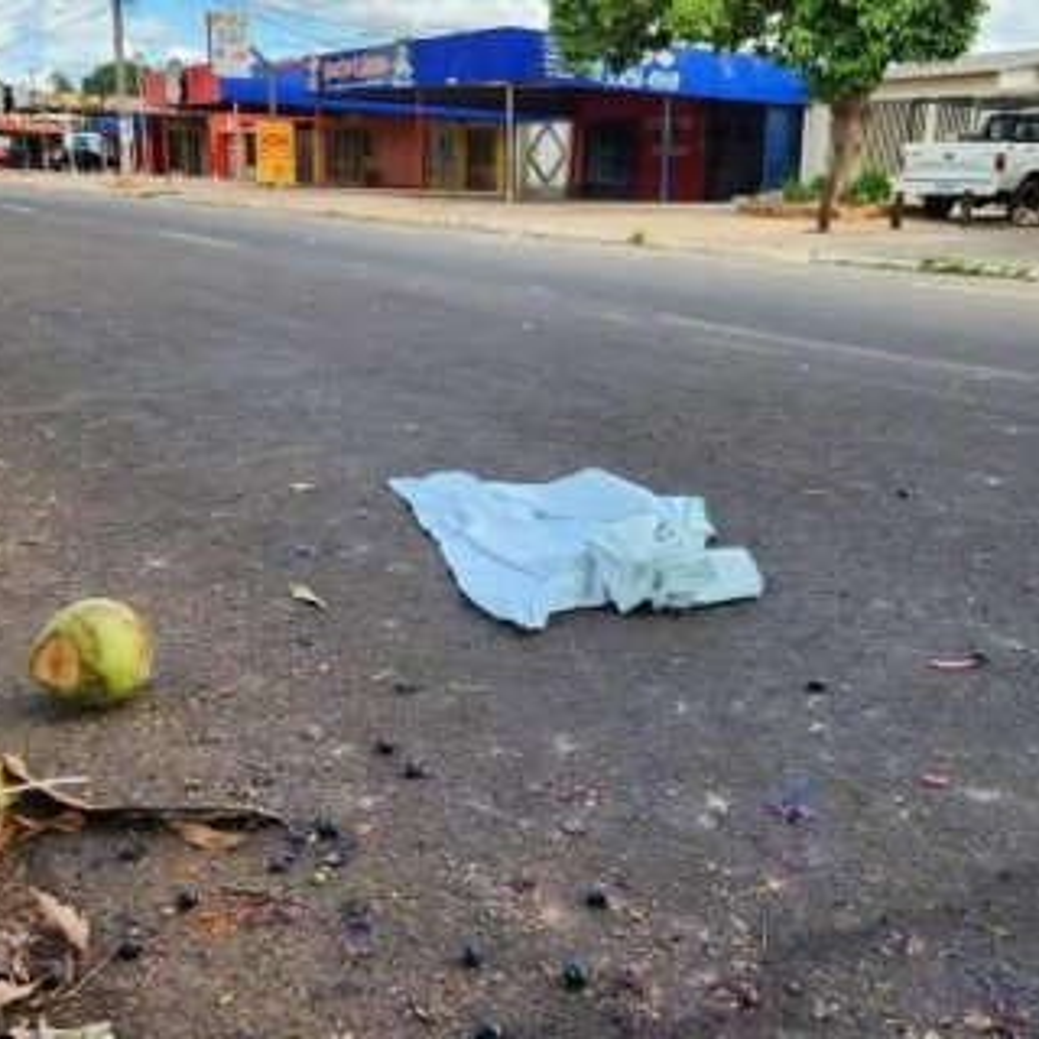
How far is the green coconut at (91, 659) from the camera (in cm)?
298.8
